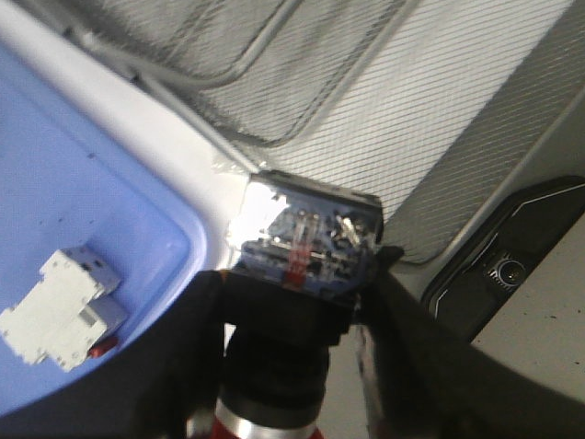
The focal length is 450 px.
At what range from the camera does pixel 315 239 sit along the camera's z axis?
0.360 ft

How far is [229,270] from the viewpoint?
0.388ft

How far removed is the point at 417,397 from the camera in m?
0.073

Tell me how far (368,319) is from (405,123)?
0.263 meters

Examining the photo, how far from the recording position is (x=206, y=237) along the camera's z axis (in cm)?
33.3

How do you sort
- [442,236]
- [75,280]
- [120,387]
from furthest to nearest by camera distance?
1. [75,280]
2. [442,236]
3. [120,387]

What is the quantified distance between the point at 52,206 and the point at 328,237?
325mm

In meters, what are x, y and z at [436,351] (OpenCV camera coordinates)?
(0.024, 0.022, 0.078)

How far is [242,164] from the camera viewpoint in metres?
0.225

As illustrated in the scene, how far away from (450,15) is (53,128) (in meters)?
0.322

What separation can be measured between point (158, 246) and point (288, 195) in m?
0.273

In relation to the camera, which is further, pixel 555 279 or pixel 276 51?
pixel 555 279

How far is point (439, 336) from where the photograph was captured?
0.273ft

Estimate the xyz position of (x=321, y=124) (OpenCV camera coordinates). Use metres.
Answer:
(0.023, -0.075, 0.356)

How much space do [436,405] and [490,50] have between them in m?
0.334

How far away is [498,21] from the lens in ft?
1.088

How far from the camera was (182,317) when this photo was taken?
9.4 centimetres

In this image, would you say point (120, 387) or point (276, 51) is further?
point (276, 51)

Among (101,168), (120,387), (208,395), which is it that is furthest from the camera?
(101,168)

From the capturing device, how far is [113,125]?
0.364 metres

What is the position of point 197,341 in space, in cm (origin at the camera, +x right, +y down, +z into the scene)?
(-1.8, 2.3, 8.8)

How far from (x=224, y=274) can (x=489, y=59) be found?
0.302 metres

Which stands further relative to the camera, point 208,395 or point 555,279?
point 555,279
